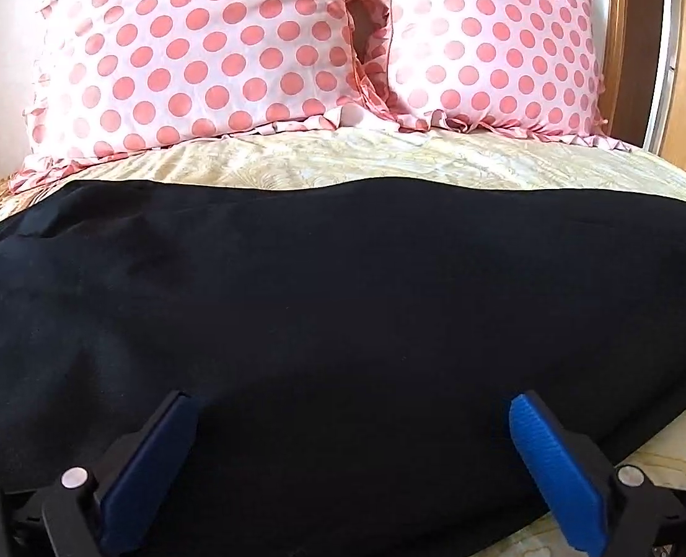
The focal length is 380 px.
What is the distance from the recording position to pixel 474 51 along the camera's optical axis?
0.428m

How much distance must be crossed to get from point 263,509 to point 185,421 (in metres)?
0.034

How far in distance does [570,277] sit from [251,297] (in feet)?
0.475

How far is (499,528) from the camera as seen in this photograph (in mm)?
79

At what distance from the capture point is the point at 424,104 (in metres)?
0.469

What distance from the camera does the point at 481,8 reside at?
0.400 m

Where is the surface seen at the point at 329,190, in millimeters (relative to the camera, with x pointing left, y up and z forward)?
(8, 51, 219)

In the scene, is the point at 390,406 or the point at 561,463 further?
the point at 390,406

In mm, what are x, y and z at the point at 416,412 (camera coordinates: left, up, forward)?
(-22, -41, 110)

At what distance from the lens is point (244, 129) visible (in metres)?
0.421

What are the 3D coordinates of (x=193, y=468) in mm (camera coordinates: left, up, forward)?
(43, -54, 93)

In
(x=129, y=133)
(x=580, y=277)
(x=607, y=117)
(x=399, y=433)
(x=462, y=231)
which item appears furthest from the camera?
(x=607, y=117)

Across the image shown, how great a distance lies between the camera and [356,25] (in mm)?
486

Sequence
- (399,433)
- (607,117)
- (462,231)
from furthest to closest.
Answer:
1. (607,117)
2. (462,231)
3. (399,433)

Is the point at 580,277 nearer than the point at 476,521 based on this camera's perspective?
No

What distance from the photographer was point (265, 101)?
16.16 inches

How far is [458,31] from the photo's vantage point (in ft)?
1.375

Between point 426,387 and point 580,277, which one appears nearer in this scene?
point 426,387

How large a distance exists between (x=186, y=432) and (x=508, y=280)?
139mm

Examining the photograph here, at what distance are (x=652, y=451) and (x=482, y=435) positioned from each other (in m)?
0.072

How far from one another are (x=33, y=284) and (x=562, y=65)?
0.663 m

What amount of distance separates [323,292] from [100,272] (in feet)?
0.391

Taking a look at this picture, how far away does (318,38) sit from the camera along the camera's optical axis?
411 mm
